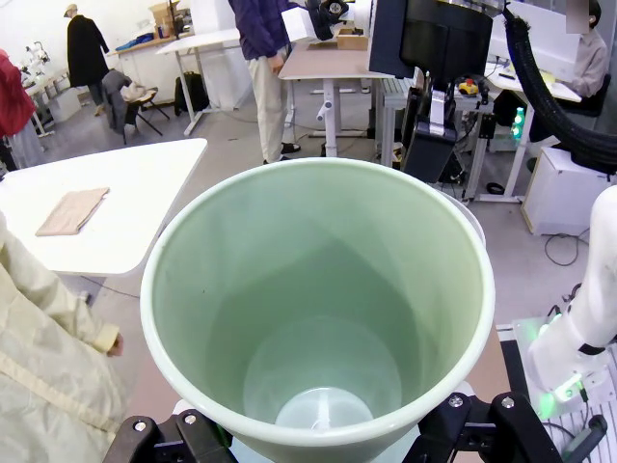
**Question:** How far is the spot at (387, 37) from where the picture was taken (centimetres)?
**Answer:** 21 cm

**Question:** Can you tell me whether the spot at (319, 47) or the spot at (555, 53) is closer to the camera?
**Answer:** the spot at (555, 53)

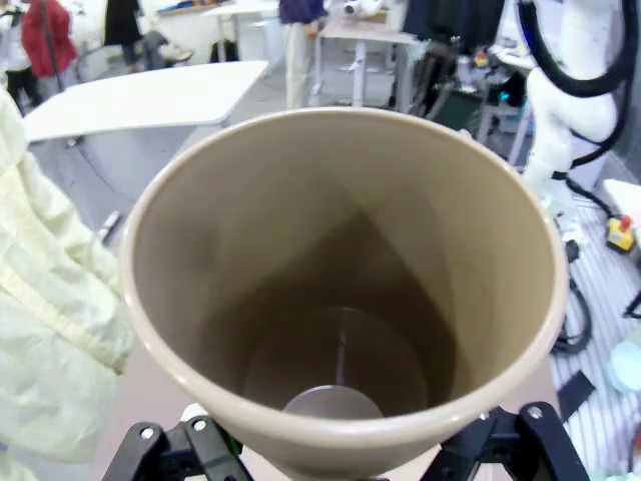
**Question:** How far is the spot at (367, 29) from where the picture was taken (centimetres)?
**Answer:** 197 cm

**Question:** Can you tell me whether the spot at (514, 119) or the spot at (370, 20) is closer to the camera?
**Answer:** the spot at (370, 20)

